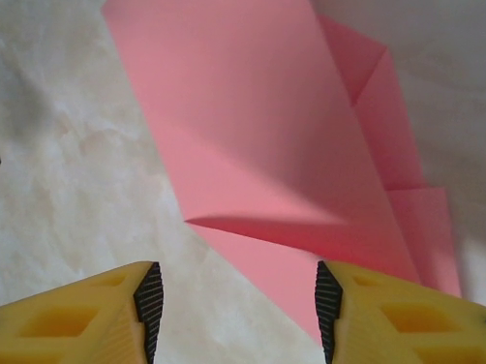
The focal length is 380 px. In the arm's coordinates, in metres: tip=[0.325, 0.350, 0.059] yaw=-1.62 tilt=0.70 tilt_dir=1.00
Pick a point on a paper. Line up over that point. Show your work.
Paper: at (279, 175)
Going straight down, the gripper lands at: (315, 227)
Offset right in the picture ≈ -0.014 m
Offset up in the picture ≈ 0.015 m
Picture right, in the arm's axes = (cos(yaw), sin(yaw)) = (cos(-1.62), sin(-1.62)) = (-0.049, -0.999)
Picture up, in the arm's axes = (-sin(yaw), cos(yaw)) = (0.999, -0.049)
Move = offset right × picture right + offset up × picture up = -0.014 × (-0.049, -0.999) + 0.015 × (0.999, -0.049) = (0.016, 0.013) m
Goal = tip + move = (0.325, 0.350) + (0.016, 0.013) = (0.341, 0.363) m
Length of the move = √(0.016² + 0.013²) = 0.021 m
Lined up before moving (within 0.02 m)? 0.021 ≥ 0.02, so no
